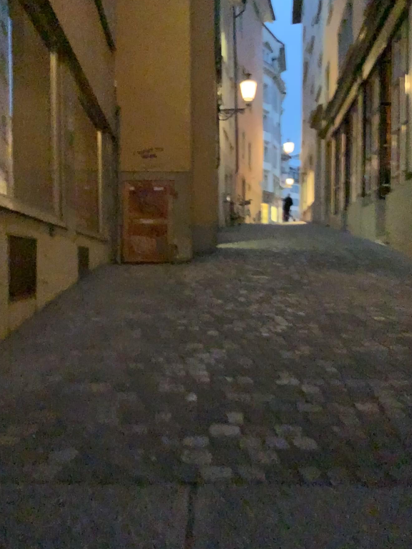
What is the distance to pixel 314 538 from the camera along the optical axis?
120 centimetres

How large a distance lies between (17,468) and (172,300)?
2897 mm

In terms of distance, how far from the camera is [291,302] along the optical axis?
171 inches

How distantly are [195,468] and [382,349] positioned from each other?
1.71 m

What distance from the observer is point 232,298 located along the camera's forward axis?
456 centimetres

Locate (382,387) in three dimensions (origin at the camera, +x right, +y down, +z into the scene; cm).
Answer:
(81, 52, 230)

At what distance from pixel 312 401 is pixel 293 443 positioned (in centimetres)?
43

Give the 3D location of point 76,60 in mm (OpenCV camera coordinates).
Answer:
(-1192, -1969, 4584)

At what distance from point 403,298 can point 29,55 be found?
3892 mm

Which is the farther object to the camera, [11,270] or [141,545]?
[11,270]

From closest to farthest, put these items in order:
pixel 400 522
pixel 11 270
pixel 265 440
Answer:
pixel 400 522 → pixel 265 440 → pixel 11 270

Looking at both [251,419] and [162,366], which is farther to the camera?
[162,366]

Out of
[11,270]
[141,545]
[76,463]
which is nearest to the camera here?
[141,545]

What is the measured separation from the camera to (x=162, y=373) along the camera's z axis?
249 cm

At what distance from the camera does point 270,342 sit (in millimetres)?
3046

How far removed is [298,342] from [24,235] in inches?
72.6

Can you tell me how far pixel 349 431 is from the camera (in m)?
1.83

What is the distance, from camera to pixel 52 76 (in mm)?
4626

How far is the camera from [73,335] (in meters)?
3.18

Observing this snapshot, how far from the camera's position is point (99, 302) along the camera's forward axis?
4204 millimetres

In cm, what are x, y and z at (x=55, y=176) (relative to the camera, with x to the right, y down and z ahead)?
(-143, -92, 472)

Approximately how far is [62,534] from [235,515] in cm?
43
